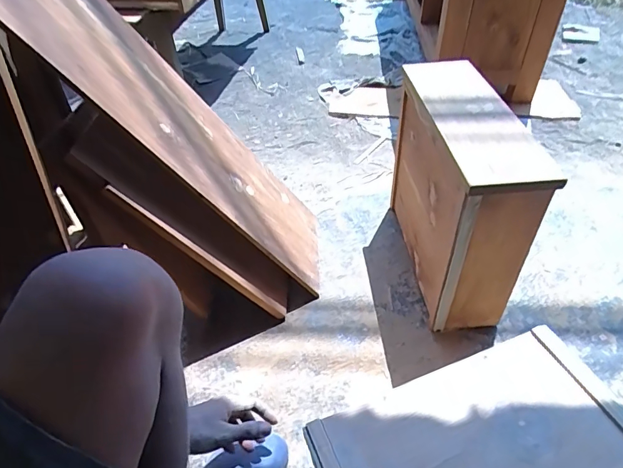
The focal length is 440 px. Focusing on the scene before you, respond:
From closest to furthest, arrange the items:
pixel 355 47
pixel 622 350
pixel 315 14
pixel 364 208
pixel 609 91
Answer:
pixel 622 350, pixel 364 208, pixel 609 91, pixel 355 47, pixel 315 14

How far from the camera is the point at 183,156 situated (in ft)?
2.368

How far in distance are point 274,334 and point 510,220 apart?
47.6cm

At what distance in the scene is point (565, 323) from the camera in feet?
2.740

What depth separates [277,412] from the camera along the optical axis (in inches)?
29.31

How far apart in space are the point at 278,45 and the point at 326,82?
1.511 ft

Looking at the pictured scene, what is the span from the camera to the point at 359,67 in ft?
6.003

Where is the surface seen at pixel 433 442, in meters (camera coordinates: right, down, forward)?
(0.157, 0.268, 0.561)

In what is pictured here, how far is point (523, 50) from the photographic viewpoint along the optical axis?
57.44 inches

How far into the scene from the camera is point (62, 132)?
0.684m

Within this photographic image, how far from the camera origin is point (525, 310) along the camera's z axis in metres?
0.865

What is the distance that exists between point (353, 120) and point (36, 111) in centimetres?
108.2

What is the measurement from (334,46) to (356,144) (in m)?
0.700

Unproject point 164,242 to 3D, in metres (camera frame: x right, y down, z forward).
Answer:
(-0.250, 0.014, 0.741)

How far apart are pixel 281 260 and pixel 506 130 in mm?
457

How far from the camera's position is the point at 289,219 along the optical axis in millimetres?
926

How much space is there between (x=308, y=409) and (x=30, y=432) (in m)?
0.520

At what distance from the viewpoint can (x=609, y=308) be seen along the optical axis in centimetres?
85.5

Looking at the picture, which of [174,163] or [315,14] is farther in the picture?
[315,14]

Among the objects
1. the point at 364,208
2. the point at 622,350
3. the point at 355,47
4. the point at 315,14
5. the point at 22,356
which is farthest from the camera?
the point at 315,14

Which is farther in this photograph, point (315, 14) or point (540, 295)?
point (315, 14)

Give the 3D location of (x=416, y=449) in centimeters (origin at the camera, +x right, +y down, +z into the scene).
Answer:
(13.3, 27.5, 55.5)

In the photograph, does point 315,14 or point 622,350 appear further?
point 315,14
